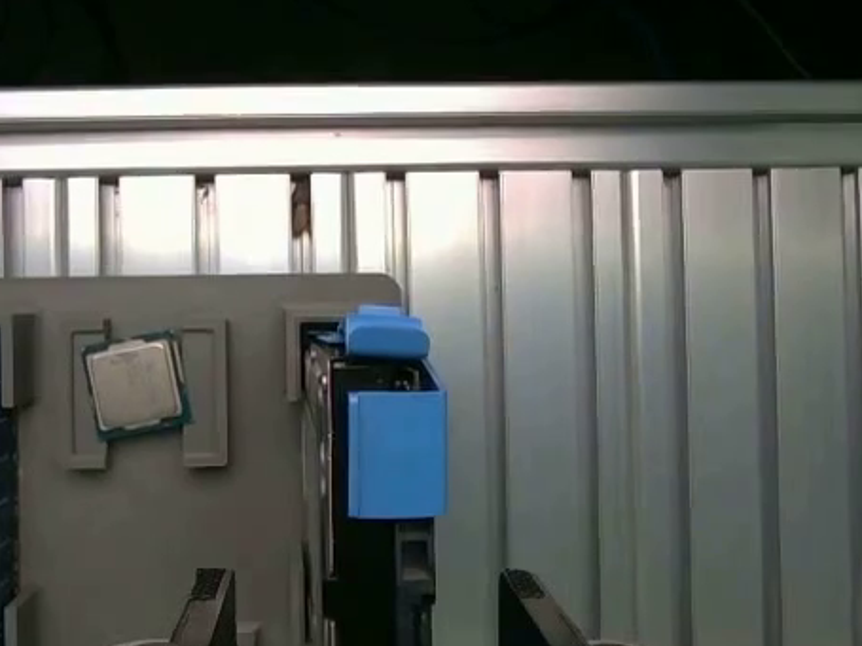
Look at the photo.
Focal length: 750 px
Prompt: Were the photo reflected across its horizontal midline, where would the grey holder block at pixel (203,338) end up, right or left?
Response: Left

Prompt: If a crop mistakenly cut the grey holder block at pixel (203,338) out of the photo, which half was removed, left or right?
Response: Left

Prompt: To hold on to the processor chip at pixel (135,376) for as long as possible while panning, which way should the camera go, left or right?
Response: Left

